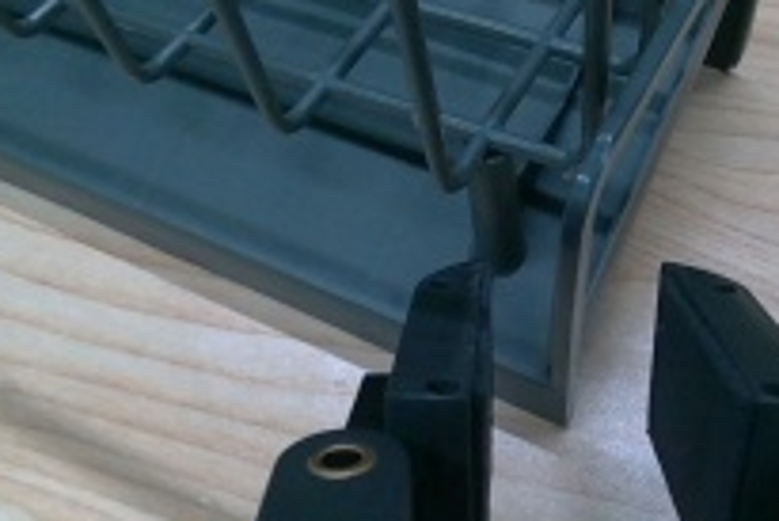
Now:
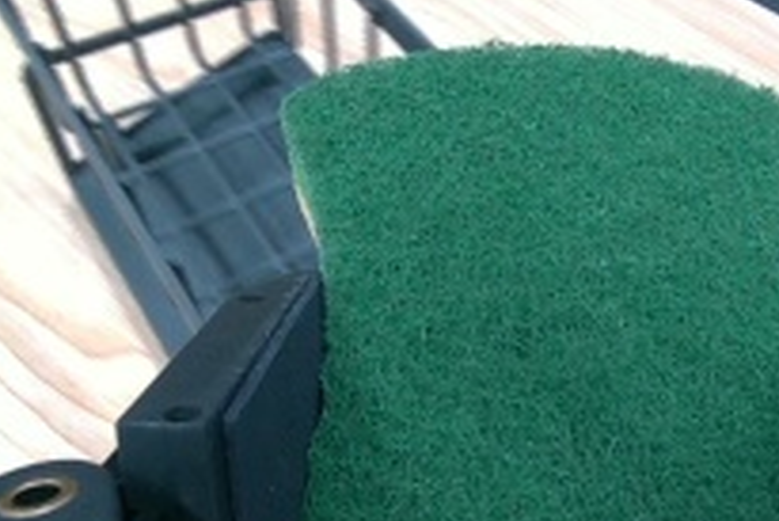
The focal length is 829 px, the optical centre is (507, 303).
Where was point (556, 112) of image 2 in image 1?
out of view
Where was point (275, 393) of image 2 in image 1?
on the gripper
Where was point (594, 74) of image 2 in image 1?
out of view
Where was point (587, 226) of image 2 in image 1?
out of view
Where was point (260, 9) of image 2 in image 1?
out of view
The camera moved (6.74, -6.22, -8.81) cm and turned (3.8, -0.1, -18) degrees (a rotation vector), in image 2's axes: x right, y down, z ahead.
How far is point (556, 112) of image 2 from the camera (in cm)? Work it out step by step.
Match in image 1: out of view, so can't triangulate
Depth by eye ~ 9.7 cm
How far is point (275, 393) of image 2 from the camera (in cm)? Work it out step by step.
Match in image 1: it moves with the camera, so can't triangulate
Depth by eye ~ 7.6 cm
